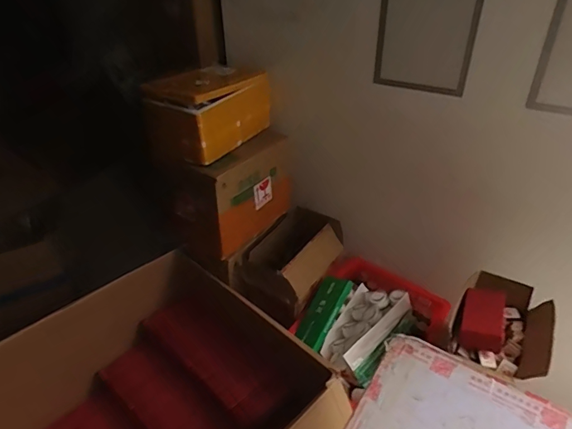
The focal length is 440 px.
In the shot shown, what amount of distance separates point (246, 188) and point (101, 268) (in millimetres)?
815

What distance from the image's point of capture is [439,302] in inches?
54.31

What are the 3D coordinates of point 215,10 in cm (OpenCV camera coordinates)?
(-22.9, -66.2, 142.3)

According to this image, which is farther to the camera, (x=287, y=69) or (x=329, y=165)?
(x=329, y=165)

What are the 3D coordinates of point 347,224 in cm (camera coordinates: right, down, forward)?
(26.0, 4.4, 185.1)

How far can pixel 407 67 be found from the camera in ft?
3.795

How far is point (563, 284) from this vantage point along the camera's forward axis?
1.237m

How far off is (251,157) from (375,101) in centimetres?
53.0

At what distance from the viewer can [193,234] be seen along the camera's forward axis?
1.315m

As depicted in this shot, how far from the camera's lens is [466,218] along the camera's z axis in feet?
5.874

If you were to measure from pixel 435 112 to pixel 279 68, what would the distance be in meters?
0.659

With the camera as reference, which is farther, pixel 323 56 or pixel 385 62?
pixel 323 56

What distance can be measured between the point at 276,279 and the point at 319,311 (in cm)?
16.6

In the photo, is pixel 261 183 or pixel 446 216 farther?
pixel 446 216

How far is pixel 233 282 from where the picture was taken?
4.375ft

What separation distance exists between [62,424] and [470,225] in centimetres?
161.0

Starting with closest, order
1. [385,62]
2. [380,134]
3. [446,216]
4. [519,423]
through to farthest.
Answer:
1. [519,423]
2. [385,62]
3. [380,134]
4. [446,216]

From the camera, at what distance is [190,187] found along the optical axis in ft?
4.258

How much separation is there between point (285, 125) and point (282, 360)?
2.321 feet

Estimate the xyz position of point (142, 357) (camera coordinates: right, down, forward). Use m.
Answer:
(-0.449, 0.449, 1.370)

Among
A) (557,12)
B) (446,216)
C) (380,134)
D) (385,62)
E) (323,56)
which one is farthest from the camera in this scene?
(446,216)

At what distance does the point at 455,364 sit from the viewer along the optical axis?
0.782 m

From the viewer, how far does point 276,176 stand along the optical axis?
1.337 m
